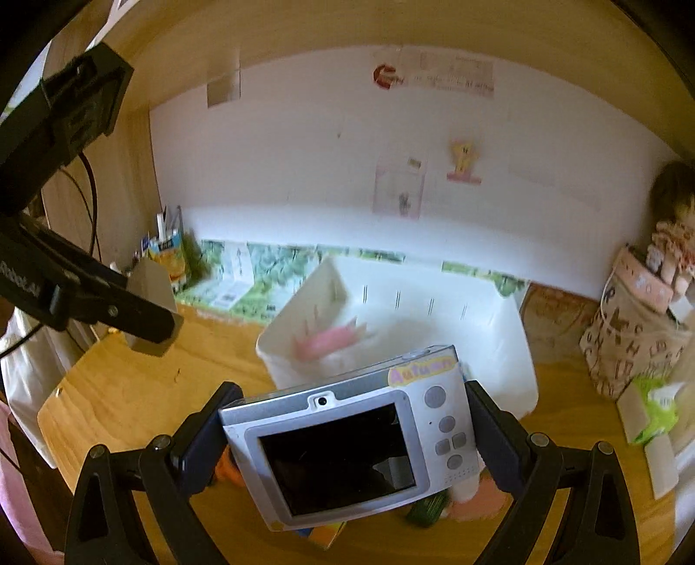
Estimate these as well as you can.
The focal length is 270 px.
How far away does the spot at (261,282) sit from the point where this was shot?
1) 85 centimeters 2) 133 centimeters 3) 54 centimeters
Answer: 3)
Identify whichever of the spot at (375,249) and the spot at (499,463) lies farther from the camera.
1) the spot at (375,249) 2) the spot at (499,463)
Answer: 1)
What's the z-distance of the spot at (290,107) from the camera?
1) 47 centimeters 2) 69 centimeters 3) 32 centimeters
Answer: 3)
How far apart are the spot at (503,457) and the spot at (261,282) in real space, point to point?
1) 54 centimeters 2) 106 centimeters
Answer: 1)
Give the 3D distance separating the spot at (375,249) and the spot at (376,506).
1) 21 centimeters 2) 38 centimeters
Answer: 2)
